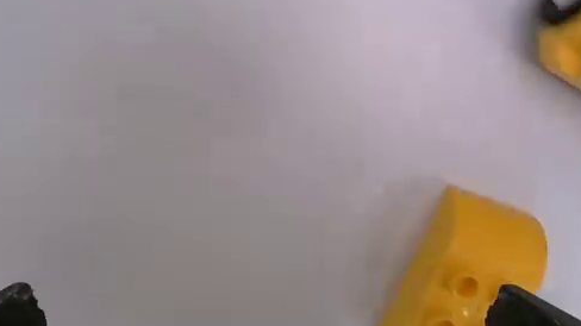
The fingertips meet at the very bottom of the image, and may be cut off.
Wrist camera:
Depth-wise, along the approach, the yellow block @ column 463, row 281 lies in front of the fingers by 3.9 cm.
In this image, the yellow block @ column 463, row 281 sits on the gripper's right.
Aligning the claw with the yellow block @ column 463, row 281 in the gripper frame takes 6.2 cm right and 2.8 cm down.
